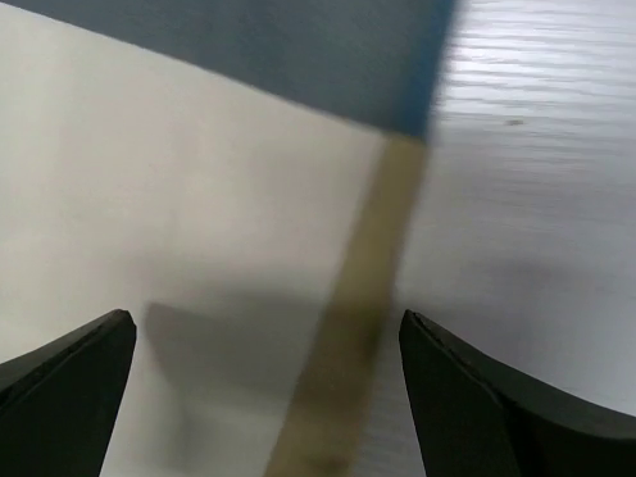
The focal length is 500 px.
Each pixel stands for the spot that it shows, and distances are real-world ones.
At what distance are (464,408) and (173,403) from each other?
110 mm

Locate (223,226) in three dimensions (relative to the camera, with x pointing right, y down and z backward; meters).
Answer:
(-0.029, -0.004, -0.155)

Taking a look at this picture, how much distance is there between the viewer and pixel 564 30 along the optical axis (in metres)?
0.128

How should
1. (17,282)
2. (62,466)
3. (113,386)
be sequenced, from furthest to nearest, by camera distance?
1. (17,282)
2. (113,386)
3. (62,466)

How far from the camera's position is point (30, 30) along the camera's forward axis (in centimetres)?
15.9

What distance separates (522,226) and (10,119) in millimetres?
165

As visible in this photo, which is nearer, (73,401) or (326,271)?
(73,401)

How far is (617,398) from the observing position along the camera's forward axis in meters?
0.139

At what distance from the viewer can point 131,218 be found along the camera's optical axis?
0.530 ft

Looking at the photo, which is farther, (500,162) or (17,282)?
(17,282)

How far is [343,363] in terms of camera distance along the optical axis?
0.155 meters

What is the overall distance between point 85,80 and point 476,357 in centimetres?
13.9

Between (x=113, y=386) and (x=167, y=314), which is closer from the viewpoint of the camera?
(x=113, y=386)

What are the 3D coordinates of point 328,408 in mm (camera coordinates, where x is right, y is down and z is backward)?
(3, 54, -158)

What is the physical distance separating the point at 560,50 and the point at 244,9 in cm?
8.4

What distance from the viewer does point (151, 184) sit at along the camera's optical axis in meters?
0.158

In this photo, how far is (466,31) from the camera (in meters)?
0.133

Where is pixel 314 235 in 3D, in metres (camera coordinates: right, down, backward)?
(-0.001, -0.001, -0.149)

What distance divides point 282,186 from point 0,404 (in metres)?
0.092

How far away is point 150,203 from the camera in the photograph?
6.27 inches

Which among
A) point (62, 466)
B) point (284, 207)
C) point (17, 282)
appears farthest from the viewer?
point (17, 282)

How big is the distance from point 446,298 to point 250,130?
0.074 m

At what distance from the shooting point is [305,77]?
0.143 meters
